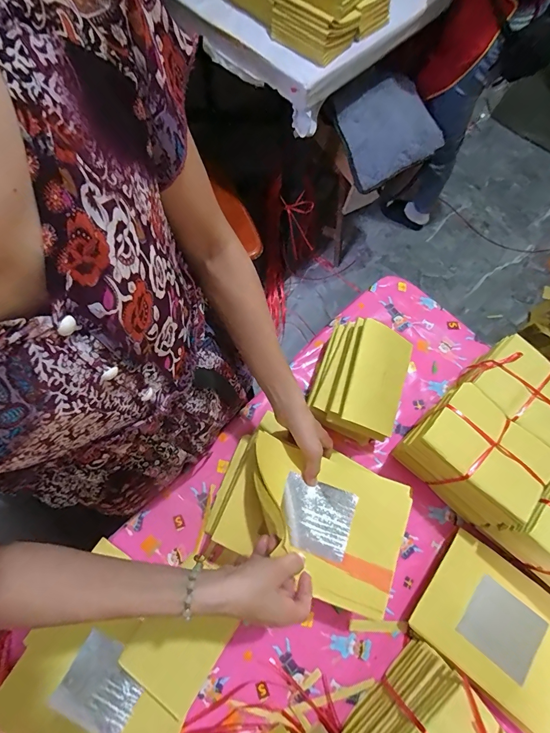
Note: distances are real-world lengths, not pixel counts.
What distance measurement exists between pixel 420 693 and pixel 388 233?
158.4 cm

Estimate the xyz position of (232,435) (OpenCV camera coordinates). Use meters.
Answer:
(-0.073, 0.119, 0.614)

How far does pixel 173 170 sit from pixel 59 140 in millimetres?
116

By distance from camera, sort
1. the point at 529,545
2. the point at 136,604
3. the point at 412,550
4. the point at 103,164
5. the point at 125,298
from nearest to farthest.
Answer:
the point at 103,164 → the point at 125,298 → the point at 136,604 → the point at 529,545 → the point at 412,550

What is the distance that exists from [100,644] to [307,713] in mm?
310

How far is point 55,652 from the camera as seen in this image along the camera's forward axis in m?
0.50

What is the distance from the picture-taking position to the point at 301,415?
0.47 meters

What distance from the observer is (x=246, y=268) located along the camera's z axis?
0.42 metres

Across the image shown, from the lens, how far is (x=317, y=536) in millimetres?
486

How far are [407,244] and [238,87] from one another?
3.064 feet

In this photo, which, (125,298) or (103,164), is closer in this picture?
(103,164)

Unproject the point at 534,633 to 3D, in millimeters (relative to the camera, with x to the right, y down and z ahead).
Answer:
(366, 378, 504)

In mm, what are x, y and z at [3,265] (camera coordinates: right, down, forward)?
(-134, -50, 176)

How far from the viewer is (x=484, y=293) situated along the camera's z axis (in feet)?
5.06

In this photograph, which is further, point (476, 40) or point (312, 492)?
point (476, 40)

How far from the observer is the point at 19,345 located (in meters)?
0.21

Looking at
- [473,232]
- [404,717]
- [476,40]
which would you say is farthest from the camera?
[473,232]

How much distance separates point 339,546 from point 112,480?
0.30 m

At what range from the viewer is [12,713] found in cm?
45.0

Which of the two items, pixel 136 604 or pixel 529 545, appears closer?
pixel 136 604

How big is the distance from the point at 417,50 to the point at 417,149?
360 millimetres

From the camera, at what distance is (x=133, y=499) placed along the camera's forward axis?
486 mm

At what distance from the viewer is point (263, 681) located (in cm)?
50.7
